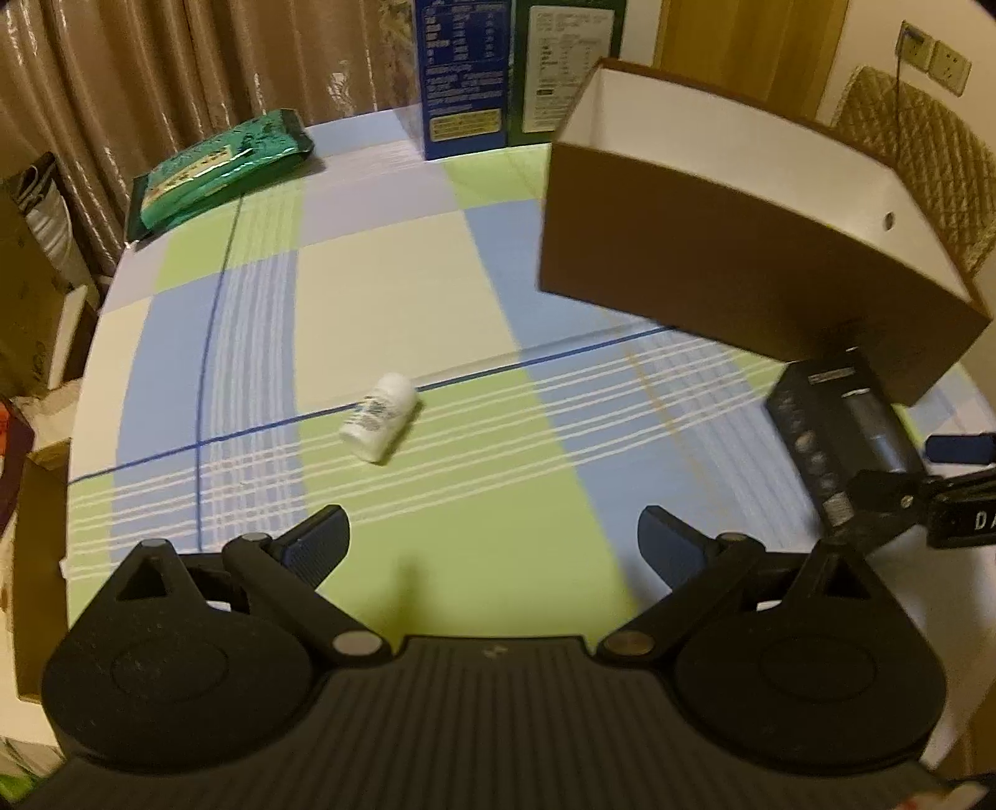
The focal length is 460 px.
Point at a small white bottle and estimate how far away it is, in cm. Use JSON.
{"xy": [380, 415], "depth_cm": 24.1}
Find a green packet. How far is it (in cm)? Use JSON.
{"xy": [218, 167], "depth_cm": 36.8}
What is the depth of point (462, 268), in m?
0.339
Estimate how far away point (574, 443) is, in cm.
26.0
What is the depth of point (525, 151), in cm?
44.9
